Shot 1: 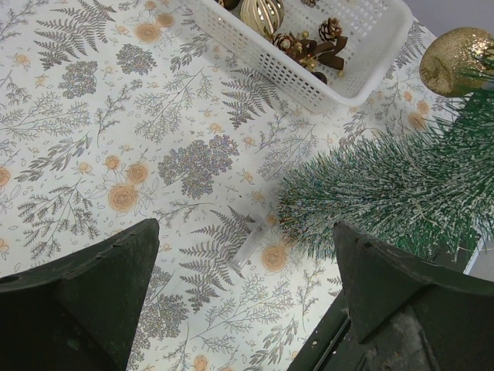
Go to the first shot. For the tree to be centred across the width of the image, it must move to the left.
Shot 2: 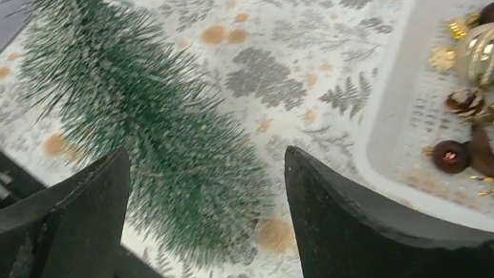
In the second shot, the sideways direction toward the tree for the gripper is left.
